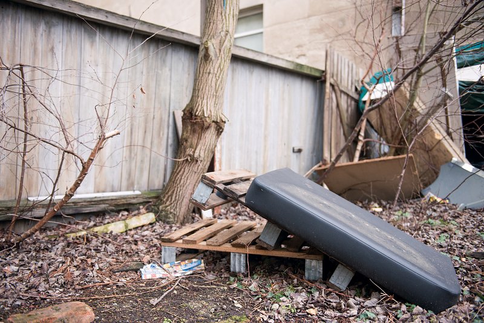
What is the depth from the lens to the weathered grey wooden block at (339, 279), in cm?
310.4
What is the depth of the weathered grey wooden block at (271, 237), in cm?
337.3
